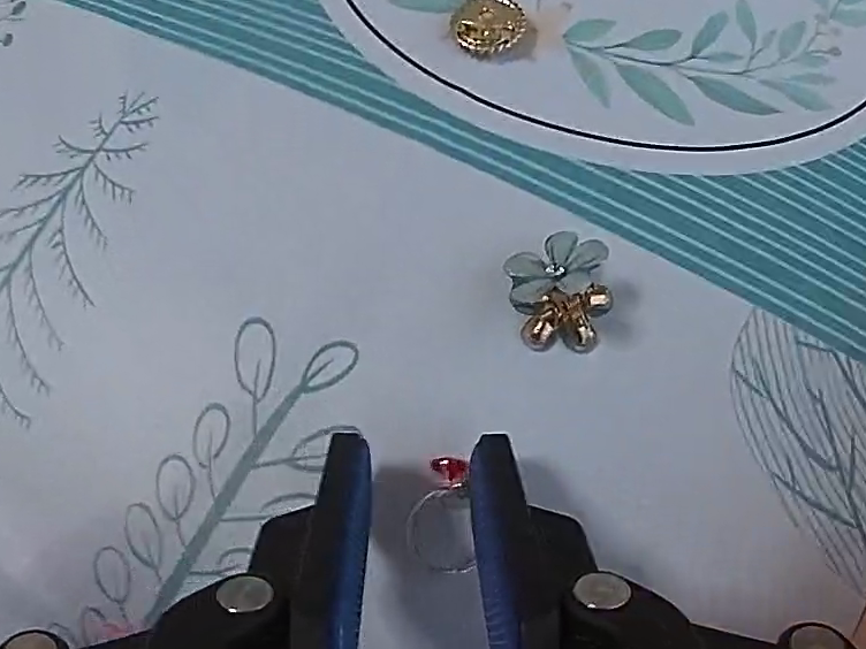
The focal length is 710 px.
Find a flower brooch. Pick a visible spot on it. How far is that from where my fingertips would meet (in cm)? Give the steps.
Where the fingertips would meet: at (420, 482), depth ≈ 12.9 cm
Flower brooch: at (559, 292), depth ≈ 14.1 cm
Ahead = object depth − fingertip depth = 14.1 − 12.9 = 1.2 cm
Right of the fingertips ≈ 2.8 cm
Down from the fingertips ≈ -3.6 cm
Straight-line distance = √(ahead² + right² + down²) = √(1.2² + 2.8² + (-3.6)²) = 4.7 cm
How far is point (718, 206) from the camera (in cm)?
14.6
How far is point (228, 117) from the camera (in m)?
0.168
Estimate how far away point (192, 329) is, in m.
0.147
